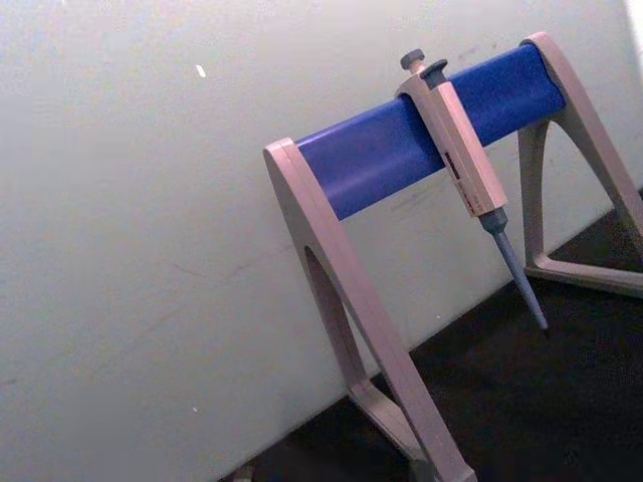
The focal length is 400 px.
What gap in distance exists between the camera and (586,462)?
0.22 m

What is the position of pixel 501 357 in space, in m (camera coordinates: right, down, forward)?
(0.149, 0.103, 0.328)

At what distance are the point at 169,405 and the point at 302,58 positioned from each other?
13.70 inches

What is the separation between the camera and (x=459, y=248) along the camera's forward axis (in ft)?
1.47

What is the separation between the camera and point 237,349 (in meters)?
0.38

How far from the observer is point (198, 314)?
1.207 feet

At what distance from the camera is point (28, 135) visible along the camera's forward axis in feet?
1.01

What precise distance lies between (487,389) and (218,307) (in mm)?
241

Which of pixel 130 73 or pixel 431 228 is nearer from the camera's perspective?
pixel 130 73

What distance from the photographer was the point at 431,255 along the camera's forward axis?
1.435 ft

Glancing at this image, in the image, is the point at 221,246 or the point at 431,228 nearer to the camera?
the point at 221,246

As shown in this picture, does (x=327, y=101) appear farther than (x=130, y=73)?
Yes

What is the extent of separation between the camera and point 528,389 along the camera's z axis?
0.950ft

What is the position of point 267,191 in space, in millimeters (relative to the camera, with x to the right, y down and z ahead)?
(-52, -41, 374)

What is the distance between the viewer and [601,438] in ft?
0.77

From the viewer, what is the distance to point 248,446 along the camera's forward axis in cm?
39.6

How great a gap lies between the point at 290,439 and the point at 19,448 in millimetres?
230

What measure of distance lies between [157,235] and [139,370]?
0.12m

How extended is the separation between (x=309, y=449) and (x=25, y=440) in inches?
9.54

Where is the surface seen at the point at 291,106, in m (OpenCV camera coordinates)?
(-0.030, -0.121, 0.373)

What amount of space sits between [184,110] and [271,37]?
0.10 meters
